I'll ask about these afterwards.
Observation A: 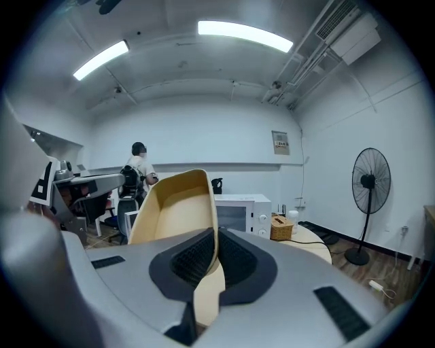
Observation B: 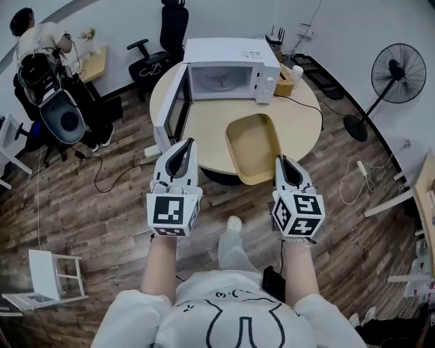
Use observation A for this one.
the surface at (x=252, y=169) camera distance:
211 cm
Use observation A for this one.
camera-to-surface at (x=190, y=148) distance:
192 cm
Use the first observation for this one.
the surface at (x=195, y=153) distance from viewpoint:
192 cm
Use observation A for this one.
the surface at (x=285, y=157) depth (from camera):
208 cm
